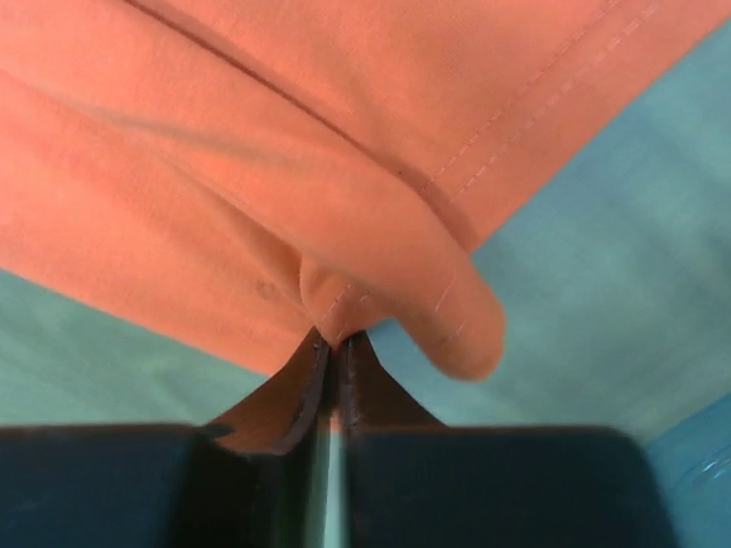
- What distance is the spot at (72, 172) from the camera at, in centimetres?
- Around 12.4 centimetres.
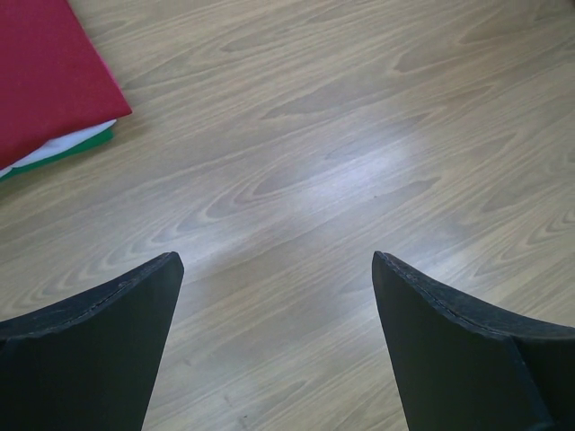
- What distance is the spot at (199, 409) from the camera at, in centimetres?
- Around 36.2 centimetres.
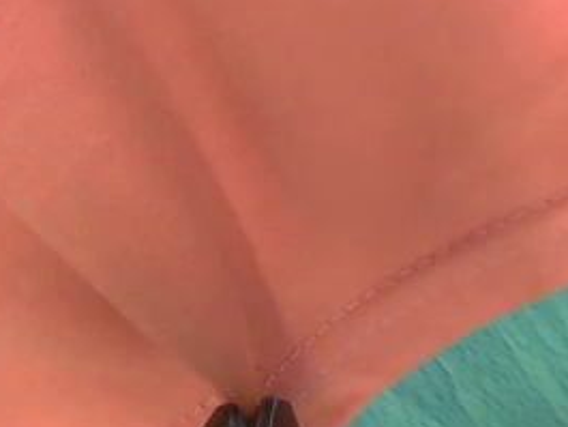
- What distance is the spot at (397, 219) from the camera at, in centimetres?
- Around 15.4 centimetres.
